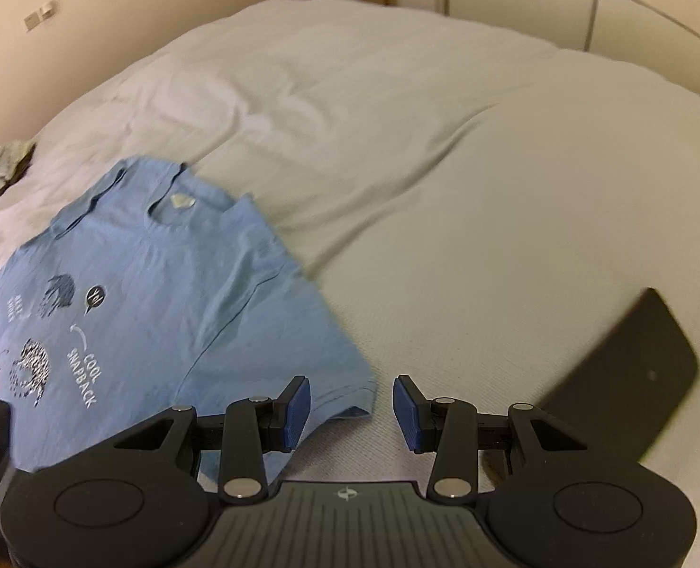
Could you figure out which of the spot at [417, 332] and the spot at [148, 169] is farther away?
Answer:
the spot at [148, 169]
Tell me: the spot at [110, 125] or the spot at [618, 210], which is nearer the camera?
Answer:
the spot at [618, 210]
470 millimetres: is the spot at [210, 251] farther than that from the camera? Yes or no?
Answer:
no
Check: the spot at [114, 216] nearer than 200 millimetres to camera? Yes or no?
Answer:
no
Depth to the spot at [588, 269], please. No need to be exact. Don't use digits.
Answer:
two hundred eleven millimetres
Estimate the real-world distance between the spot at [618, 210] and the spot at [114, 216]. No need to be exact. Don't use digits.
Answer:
five hundred eighty-nine millimetres
